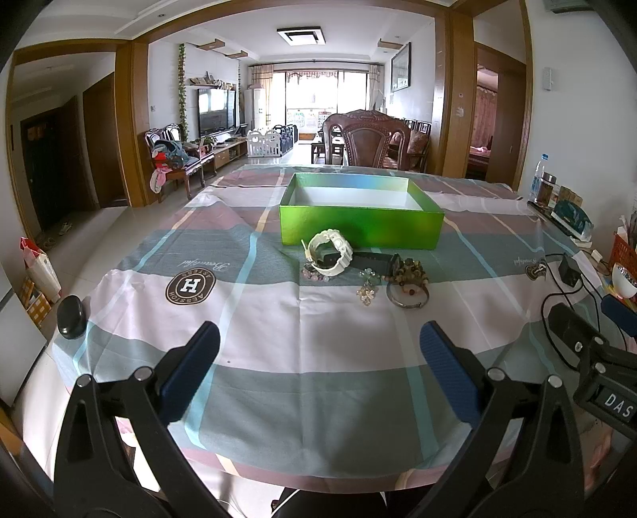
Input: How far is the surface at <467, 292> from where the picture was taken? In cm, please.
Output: 31.5 cm
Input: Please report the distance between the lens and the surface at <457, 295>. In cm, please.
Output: 31.1 cm
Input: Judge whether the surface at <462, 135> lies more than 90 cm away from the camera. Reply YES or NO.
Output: YES
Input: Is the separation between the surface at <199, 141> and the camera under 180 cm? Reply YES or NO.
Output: NO
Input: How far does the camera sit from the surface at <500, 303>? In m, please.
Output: 0.290 m
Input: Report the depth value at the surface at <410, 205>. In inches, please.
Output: 20.8 in
